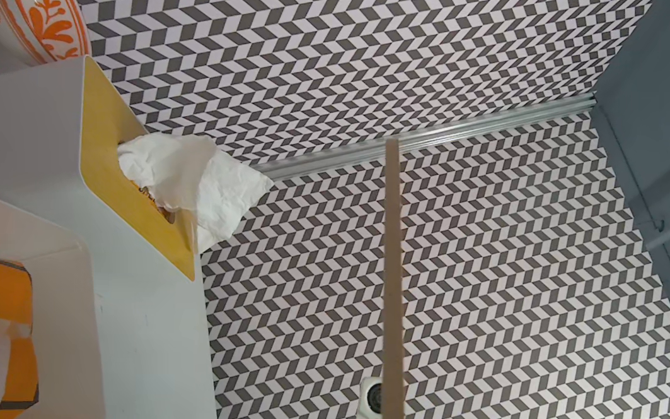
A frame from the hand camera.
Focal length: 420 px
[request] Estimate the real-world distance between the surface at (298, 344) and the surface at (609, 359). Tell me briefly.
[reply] Just about 64.3 cm.
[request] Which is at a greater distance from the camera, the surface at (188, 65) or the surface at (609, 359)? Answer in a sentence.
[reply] The surface at (609, 359) lies farther out.
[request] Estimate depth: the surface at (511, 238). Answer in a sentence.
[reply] That's 91.4 cm.
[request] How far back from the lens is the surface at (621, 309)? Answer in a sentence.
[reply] The camera is 85.7 cm from the surface at (621, 309).
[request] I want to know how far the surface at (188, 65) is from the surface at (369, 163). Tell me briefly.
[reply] 45.8 cm or so.
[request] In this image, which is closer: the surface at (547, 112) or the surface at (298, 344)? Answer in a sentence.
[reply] That would be the surface at (298, 344).
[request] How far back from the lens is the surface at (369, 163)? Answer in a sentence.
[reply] I'd estimate 99.4 cm.
